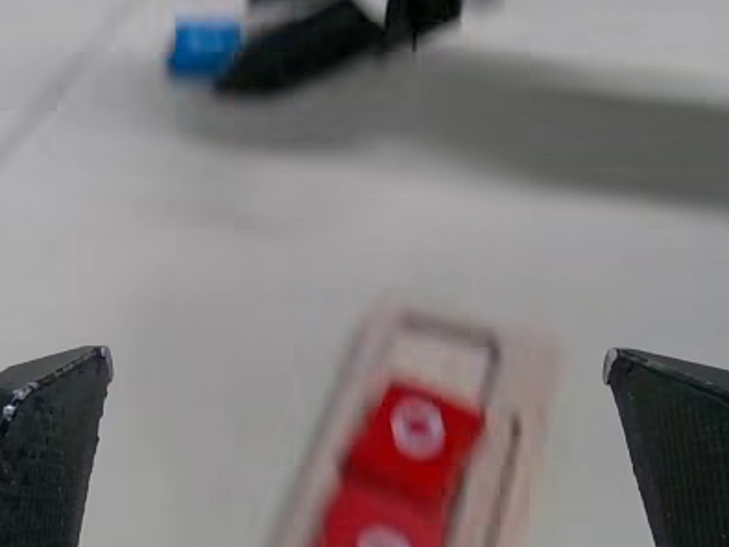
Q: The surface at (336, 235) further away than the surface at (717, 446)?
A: Yep
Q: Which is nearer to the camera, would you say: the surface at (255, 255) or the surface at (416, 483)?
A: Closer: the surface at (416, 483)
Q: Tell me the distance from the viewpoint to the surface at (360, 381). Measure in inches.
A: Roughly 8.9 in.
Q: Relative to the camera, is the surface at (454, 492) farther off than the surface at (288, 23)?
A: Nope
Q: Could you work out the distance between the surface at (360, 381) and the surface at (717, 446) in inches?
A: About 5.9 in.
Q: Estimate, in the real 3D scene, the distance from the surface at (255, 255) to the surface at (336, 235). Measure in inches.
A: They're about 1.2 in apart.
